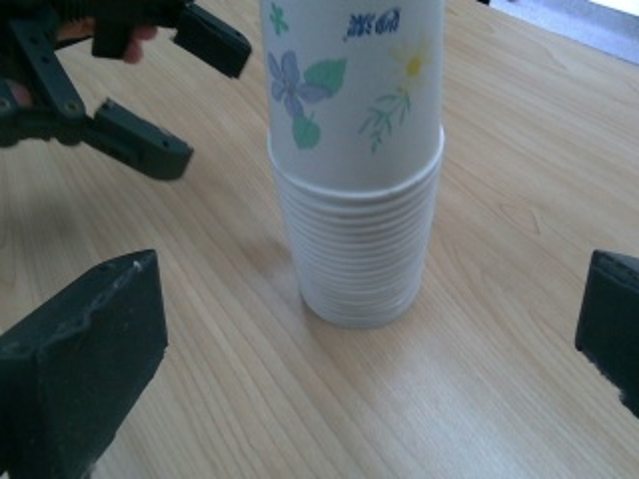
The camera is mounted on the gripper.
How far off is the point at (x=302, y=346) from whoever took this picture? 23.6 cm or so.
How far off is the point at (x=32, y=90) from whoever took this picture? 17.7 cm or so.
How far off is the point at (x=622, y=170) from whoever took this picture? 29.4 cm or so.
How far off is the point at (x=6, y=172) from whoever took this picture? 35.3 cm or so.
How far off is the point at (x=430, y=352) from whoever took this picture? 22.7 cm or so.
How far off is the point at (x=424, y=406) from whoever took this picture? 21.1 cm or so.
